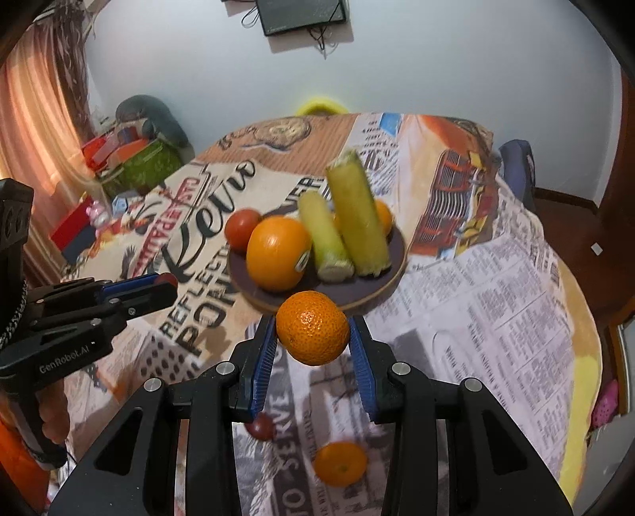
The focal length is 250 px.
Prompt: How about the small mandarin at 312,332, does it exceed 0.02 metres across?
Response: Yes.

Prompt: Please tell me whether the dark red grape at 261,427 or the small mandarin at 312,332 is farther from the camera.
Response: The dark red grape.

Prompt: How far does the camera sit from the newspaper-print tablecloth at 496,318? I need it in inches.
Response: 7 inches.

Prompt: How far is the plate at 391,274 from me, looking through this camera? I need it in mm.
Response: 214 millimetres.

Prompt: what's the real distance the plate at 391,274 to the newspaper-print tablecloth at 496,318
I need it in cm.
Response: 11 centimetres.

